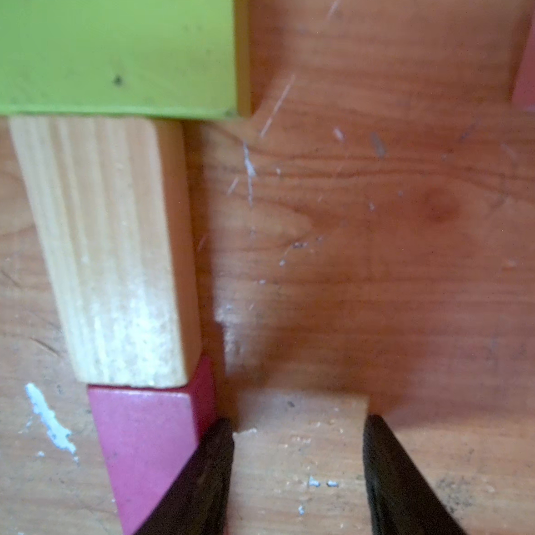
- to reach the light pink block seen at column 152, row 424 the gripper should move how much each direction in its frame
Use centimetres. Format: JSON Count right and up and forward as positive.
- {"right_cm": -4.1, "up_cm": 1.2, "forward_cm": -0.6}
